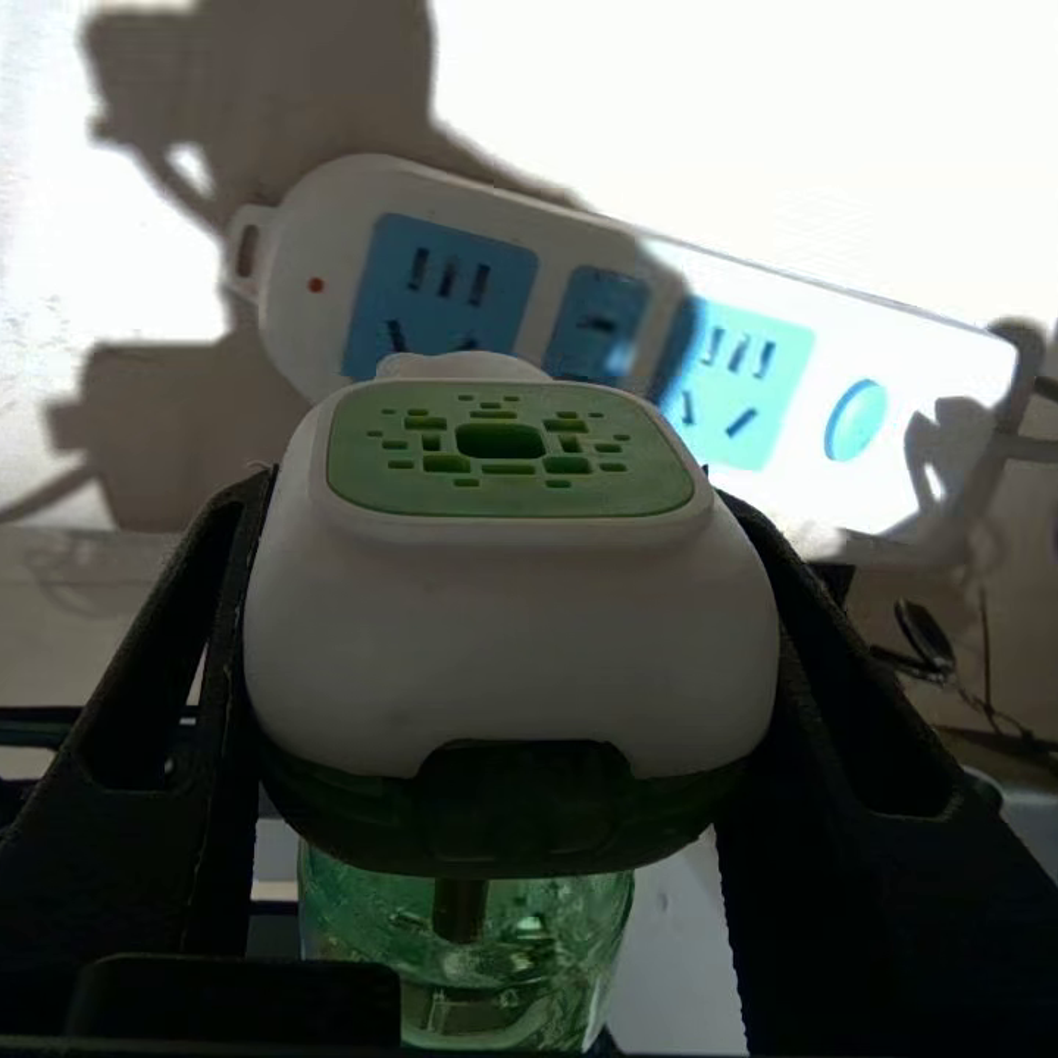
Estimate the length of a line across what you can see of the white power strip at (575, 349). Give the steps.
Physical size ~ 20.1 cm
Opposite edges: (226, 248), (997, 472)
Size in the image = sqrt((997 - 226)**2 + (472 - 248)**2) = 803 px
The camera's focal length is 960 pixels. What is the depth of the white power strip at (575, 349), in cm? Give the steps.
Distance from the camera = focal length * physical size / size in the image = 960 * 20.1 / 803 = 24.0 cm
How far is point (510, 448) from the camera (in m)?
0.10
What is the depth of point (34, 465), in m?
0.24
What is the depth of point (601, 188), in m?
0.22
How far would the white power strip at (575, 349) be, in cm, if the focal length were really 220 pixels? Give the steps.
Distance from the camera = focal length * physical size / size in the image = 220 * 20.1 / 803 = 5.5 cm
